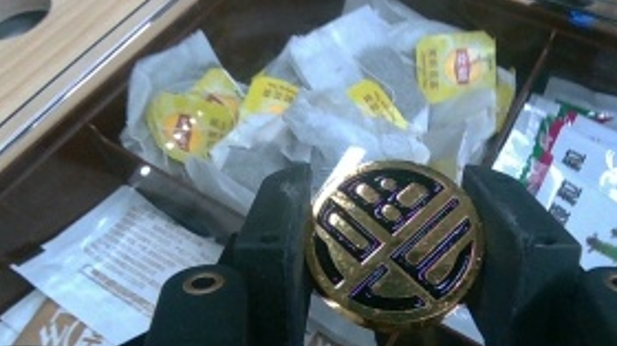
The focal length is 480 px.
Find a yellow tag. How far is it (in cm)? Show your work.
Position in the image: (457, 62)
Edges: (417, 70), (493, 63)
Size in the image = √((493 − 417)² + (70 − 63)²) = 76 px
Real size ≈ 3.2 cm
Depth = focal length × real size / size in the image = 480 × 3.2 / 76 = 20.2 cm
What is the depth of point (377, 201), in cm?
9.6
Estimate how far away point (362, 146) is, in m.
0.151
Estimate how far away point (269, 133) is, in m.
0.176
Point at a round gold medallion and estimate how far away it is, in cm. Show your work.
Position in the image: (395, 250)
Edges: (314, 232), (481, 260)
Size in the image = √((481 − 314)² + (260 − 232)²) = 169 px
Real size ≈ 3.2 cm
Depth = focal length × real size / size in the image = 480 × 3.2 / 169 = 9.1 cm
